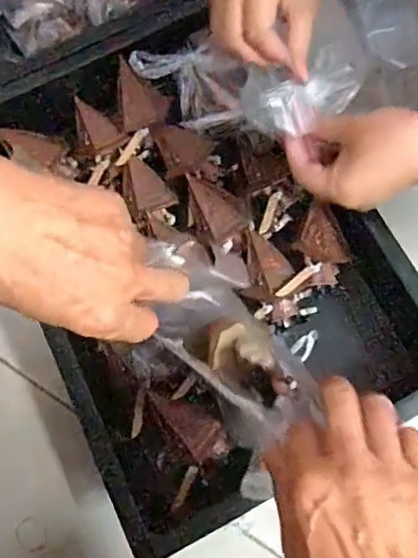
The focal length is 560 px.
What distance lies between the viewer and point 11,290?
0.275 metres

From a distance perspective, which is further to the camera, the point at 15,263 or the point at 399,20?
the point at 399,20

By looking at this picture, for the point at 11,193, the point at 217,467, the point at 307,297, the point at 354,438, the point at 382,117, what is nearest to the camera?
the point at 11,193

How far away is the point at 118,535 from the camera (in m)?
0.555

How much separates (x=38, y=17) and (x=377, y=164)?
1.310 ft

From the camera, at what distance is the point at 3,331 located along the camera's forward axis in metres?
0.582

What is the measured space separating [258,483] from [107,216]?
9.32 inches

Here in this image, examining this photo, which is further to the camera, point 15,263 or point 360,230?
point 360,230

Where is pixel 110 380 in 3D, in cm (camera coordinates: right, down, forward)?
(-9.0, 8.9, 52.4)

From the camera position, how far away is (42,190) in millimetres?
275

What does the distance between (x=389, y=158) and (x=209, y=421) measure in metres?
0.278

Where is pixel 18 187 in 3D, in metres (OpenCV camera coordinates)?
(-0.091, -0.045, 0.267)

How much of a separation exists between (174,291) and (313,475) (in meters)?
0.122

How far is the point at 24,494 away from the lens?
561 millimetres

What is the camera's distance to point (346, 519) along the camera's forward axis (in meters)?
0.285

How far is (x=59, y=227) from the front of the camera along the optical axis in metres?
0.272

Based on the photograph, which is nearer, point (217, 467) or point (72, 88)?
point (217, 467)

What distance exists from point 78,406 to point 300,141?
31.0 cm

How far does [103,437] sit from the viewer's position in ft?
1.708

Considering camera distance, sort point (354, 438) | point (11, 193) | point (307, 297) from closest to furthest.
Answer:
point (11, 193) < point (354, 438) < point (307, 297)

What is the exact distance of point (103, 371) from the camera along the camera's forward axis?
52.4 cm

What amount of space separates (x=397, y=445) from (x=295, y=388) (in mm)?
129

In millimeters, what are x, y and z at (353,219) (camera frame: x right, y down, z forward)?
(138, -58, 523)
